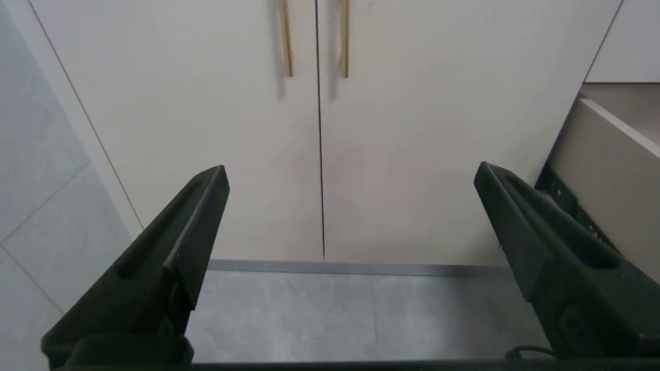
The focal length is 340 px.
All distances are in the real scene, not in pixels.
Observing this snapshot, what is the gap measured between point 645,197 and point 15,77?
857mm

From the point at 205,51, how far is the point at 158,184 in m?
0.289

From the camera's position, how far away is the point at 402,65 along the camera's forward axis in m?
0.488

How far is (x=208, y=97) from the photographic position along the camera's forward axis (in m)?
0.530

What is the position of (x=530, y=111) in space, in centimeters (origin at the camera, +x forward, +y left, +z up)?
(52.5, -31.9, 12.6)

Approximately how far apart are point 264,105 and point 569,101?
1.556ft

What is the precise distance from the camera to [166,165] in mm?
614

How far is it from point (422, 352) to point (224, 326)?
438 mm

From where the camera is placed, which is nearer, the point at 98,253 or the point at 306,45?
the point at 306,45

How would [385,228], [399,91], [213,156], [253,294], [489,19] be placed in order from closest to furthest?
1. [489,19]
2. [399,91]
3. [213,156]
4. [385,228]
5. [253,294]

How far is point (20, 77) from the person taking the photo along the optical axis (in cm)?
48.4

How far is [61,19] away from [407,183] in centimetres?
59.1

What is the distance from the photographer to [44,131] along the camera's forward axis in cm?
52.5

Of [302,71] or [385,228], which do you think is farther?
[385,228]

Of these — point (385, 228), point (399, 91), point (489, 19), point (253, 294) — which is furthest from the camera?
point (253, 294)

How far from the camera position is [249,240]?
73.6cm

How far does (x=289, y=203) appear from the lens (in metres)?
0.665

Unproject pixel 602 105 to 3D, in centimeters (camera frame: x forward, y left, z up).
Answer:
(52.1, -43.3, 13.6)

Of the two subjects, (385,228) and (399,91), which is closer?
(399,91)

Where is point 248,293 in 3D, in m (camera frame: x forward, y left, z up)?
(0.823, 0.195, -0.249)

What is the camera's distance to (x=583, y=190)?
51.2cm

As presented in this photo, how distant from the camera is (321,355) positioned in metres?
0.709

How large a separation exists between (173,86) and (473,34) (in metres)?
0.448
